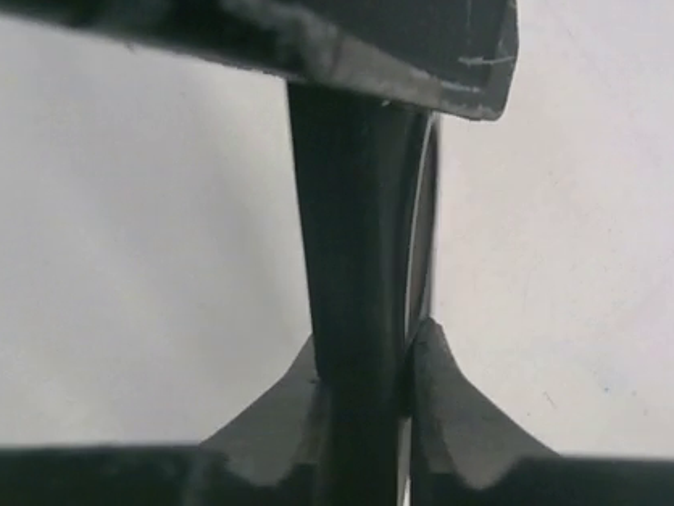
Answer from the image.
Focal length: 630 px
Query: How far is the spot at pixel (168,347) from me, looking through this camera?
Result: 26.8cm
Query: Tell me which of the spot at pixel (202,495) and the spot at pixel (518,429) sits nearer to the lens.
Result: The spot at pixel (202,495)
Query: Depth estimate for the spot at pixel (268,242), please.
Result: 29.4cm
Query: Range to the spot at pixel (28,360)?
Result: 25.1cm
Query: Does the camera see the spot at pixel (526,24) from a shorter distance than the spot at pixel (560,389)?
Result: No
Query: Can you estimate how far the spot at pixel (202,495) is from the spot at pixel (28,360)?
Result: 23.9cm
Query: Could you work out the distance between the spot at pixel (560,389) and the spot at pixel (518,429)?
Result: 25.7cm
